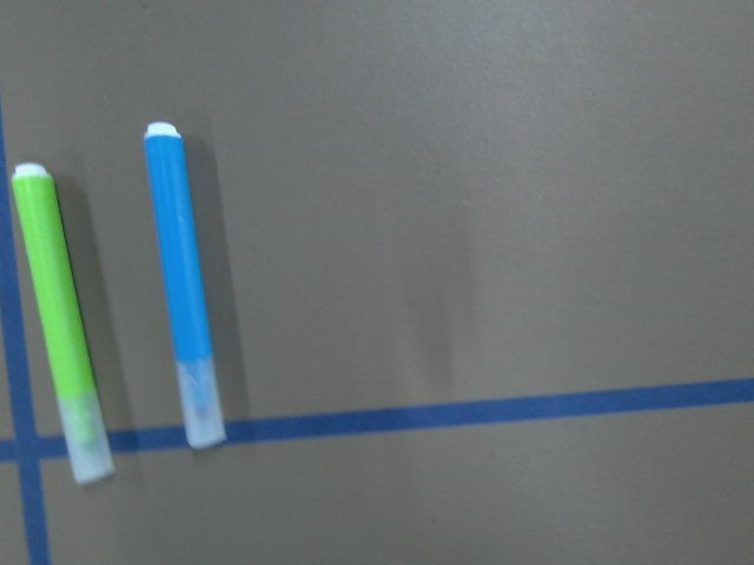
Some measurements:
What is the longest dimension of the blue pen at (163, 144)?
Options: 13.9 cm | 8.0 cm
13.9 cm
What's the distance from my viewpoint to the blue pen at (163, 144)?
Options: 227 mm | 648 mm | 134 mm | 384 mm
227 mm
